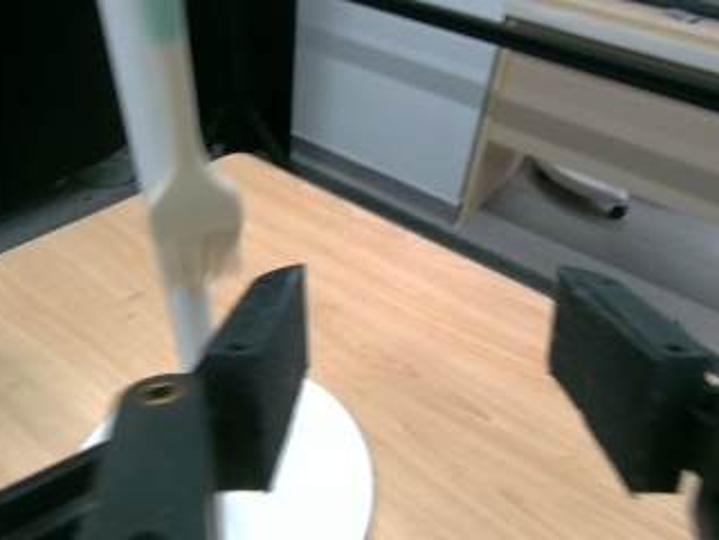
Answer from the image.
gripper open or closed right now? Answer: It's open, with a wide gap between the two black jaws.
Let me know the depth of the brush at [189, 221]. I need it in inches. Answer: about 7.5 inches
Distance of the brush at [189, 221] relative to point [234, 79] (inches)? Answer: about 53.3 inches
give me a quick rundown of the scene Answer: Two black gripper jaws are over a light wood-grain tabletop. On the left, a pale brush hangs bristles-down in front of a white upright post with a round white base. Behind the table there's office-type furniture with white and light wood panels, a grey floor, and a dark area at the upper left.
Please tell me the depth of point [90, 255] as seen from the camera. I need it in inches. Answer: about 20.6 inches
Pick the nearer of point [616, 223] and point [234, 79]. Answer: point [234, 79]
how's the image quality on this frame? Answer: It's soft and low-detail overall, with the closest objects noticeably blurry.
